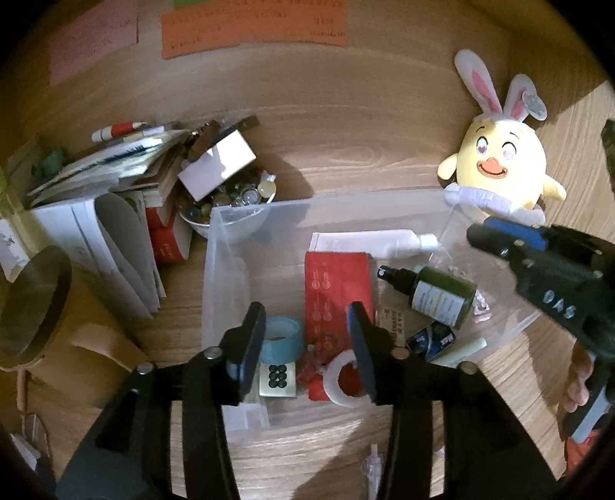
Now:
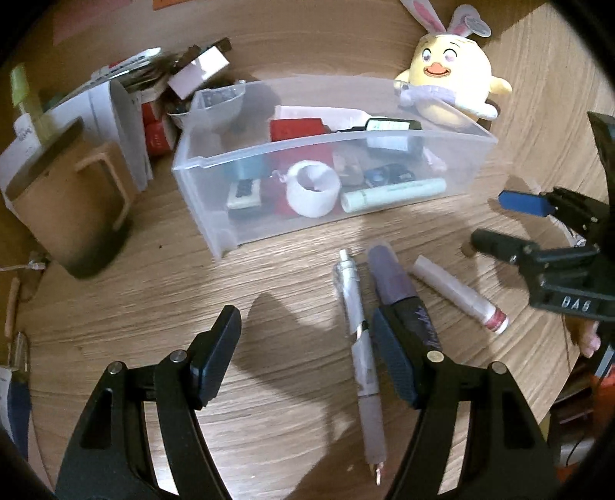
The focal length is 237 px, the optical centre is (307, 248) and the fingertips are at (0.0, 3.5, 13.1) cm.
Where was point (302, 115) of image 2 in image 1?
[343, 246]
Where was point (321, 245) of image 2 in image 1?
[353, 433]
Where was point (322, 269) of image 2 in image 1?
[351, 457]
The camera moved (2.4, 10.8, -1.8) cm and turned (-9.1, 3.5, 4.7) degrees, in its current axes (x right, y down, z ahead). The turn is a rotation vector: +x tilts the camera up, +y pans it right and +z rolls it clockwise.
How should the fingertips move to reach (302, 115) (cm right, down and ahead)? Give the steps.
Match in image 1: (343, 246)
Lens distortion: too large to triangulate
Estimated depth: about 23.3 cm
Right of the camera: about -0.5 cm
Down from the camera: about -14.8 cm
From the fingertips = (right, down, depth) - fingertips = (-0.5, -14.8, 23.3) - (0.0, 3.5, 13.1) = (-0.5, -18.3, 10.2) cm
Between the fingers? no
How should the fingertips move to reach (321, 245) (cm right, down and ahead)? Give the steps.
Match in image 1: (353, 433)
Lens distortion: too large to triangulate
Estimated depth: about 16.7 cm
Right of the camera = (x - centre x) * depth / focal length = (321 - 307) * 16.7 / 237 = 1.0 cm
Down from the camera = (y - centre y) * depth / focal length = (245 - 248) * 16.7 / 237 = -0.2 cm
From the fingertips = (right, down, depth) - fingertips = (1.0, -0.2, 16.7) - (0.0, 3.5, 13.1) = (1.0, -3.7, 3.6) cm
Between the fingers? no
